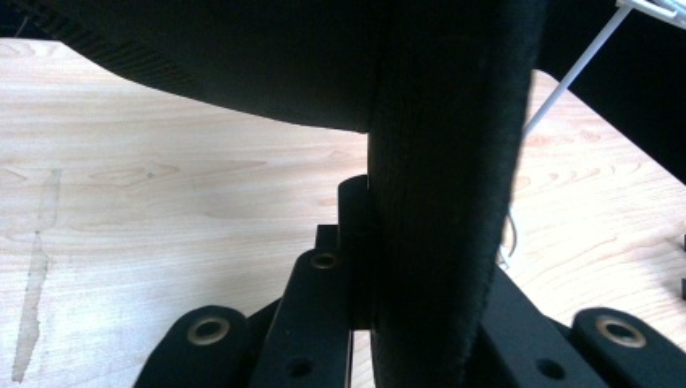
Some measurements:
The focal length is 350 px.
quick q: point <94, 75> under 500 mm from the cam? yes
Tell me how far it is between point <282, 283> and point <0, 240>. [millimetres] ~178 mm
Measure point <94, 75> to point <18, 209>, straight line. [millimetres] ~169 mm
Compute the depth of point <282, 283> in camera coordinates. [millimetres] ~245 mm
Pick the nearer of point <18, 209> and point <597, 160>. point <18, 209>
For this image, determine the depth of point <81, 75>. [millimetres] ~338 mm
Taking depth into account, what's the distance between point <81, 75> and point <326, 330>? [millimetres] ~401 mm
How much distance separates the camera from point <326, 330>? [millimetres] ~58 mm
